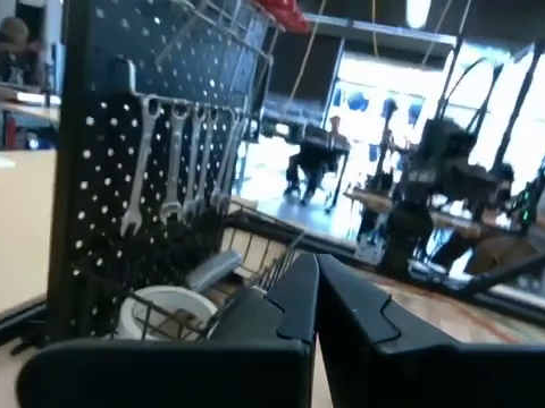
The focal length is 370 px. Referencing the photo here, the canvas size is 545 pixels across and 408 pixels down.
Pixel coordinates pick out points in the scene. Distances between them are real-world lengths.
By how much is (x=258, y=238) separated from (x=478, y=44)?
3789 millimetres

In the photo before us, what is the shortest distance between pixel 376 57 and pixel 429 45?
523 millimetres

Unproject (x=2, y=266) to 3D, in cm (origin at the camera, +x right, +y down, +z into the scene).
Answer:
(-35.3, 8.3, 48.4)

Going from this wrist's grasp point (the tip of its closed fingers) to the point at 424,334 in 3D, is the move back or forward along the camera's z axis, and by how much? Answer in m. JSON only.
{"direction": "back", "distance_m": 0.050}

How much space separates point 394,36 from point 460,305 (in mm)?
3717

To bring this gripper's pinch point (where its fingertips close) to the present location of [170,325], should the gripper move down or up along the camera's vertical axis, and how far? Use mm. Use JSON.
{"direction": "down", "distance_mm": 104}

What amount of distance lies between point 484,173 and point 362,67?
3697 mm

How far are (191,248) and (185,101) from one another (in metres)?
0.20

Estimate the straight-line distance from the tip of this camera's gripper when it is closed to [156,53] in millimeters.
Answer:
270

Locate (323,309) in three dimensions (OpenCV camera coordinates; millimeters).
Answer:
(12, 25, 87)

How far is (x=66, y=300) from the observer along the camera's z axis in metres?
0.31

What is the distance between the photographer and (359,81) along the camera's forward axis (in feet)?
12.84

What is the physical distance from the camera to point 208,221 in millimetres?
512

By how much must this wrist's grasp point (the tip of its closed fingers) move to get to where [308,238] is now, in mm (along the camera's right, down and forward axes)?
(65, 55, 681)

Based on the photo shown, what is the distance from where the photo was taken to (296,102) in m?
4.16

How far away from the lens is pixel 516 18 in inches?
132.58

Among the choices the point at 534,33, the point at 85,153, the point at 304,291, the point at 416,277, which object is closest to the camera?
the point at 304,291

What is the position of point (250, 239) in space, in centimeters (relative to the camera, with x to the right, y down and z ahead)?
(-4.4, 7.2, 74.4)

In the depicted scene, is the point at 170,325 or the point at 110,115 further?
the point at 170,325

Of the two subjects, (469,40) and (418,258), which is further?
(469,40)

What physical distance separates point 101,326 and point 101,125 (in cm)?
19.5

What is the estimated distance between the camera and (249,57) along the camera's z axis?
47.1 cm

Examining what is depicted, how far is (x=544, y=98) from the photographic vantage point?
325.1cm

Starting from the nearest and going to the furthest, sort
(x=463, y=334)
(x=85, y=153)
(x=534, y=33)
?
(x=85, y=153) < (x=463, y=334) < (x=534, y=33)

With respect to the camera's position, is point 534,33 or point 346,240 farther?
point 534,33

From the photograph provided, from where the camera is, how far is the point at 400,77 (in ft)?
12.33

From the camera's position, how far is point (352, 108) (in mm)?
3948
